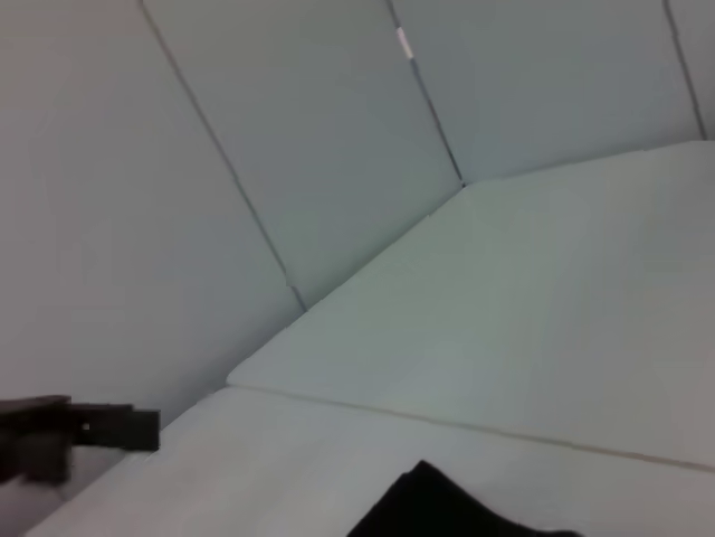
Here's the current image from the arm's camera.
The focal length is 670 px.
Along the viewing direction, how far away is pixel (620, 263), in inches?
27.1 in
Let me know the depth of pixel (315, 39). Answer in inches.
39.7 in
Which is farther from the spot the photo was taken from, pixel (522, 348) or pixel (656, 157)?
pixel (656, 157)
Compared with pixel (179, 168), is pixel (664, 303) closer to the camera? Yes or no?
yes
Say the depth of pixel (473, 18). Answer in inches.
40.1 in
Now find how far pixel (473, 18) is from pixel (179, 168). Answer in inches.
19.2 in
